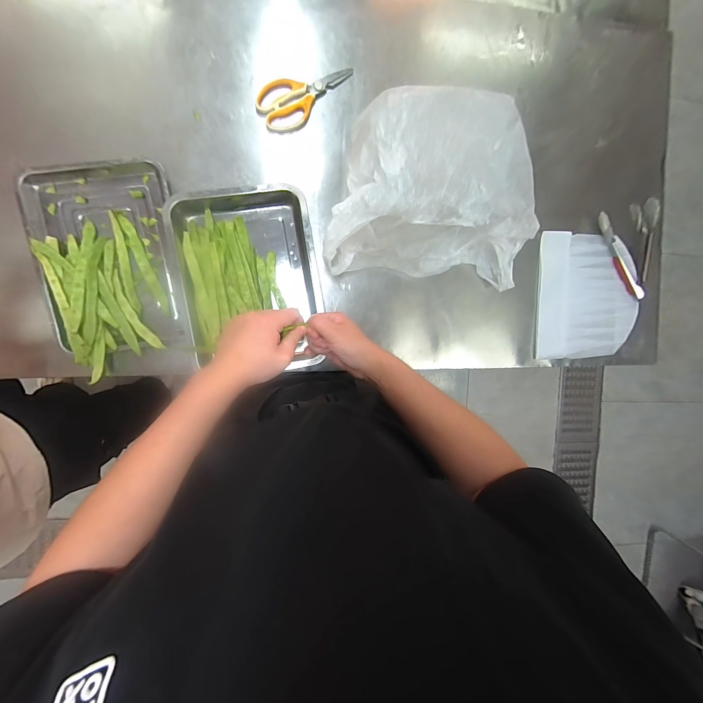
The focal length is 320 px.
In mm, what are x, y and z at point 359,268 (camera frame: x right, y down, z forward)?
(17, -173, 654)

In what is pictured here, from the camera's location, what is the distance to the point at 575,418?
1.834 m

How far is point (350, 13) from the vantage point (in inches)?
25.34

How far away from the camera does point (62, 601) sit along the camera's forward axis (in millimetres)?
245

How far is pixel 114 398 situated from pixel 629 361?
1555 millimetres

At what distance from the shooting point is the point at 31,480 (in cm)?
53.8

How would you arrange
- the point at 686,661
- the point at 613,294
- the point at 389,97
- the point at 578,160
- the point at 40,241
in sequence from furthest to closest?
the point at 613,294 > the point at 578,160 > the point at 40,241 > the point at 389,97 > the point at 686,661

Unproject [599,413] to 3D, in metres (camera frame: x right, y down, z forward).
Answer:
(1.482, 0.370, 1.883)

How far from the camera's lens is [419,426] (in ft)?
1.424

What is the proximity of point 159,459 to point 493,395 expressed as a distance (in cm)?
176.3

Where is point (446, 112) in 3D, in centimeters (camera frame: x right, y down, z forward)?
(15.6, -39.3, 51.9)

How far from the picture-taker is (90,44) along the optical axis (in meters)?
0.588

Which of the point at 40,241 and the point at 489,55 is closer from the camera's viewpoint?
the point at 40,241

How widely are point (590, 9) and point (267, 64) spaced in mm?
730

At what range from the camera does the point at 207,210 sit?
62.4 centimetres

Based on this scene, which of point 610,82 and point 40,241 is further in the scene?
point 610,82

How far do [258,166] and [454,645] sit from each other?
0.751m

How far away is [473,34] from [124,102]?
720 millimetres

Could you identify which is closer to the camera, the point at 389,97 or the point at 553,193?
the point at 389,97

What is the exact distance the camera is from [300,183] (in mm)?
638

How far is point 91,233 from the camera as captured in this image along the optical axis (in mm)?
598

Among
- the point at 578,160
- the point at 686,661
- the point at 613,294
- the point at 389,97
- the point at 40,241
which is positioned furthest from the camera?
the point at 613,294

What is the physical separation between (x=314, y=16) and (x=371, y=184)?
0.433m
